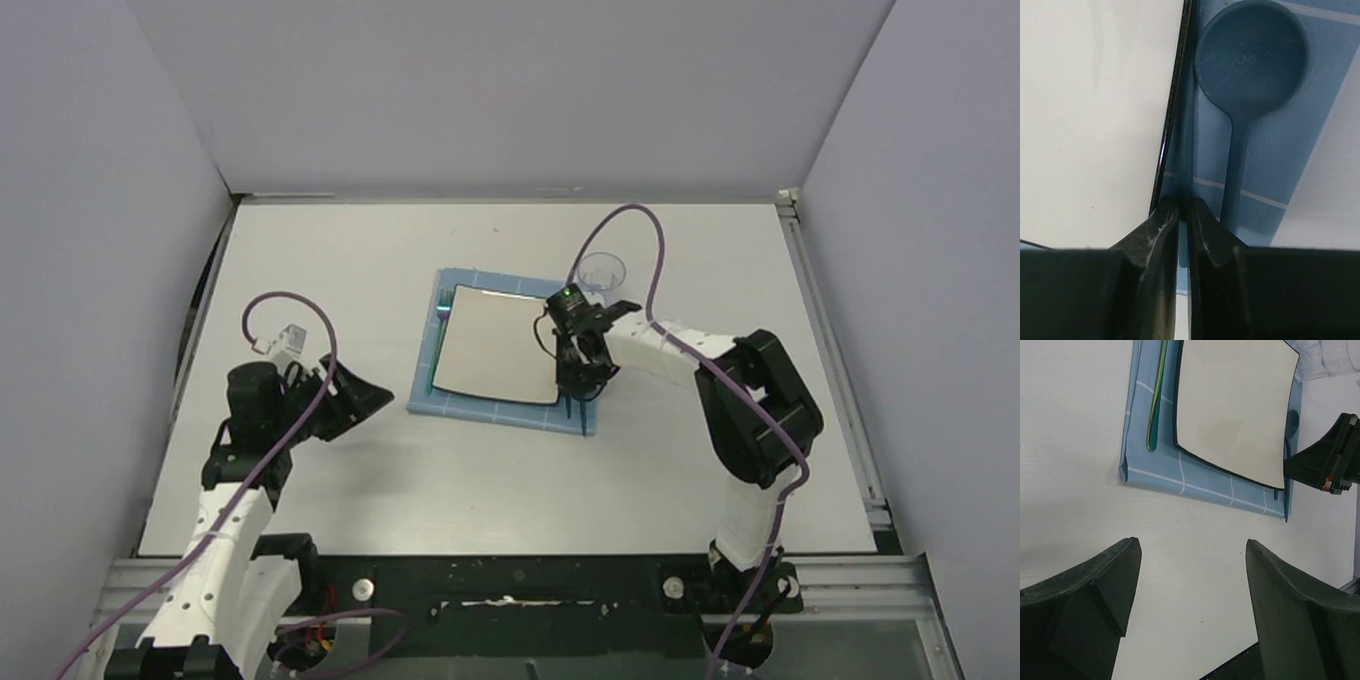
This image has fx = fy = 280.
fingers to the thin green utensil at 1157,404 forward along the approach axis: 163 millimetres
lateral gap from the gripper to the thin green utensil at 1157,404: 39 millimetres left
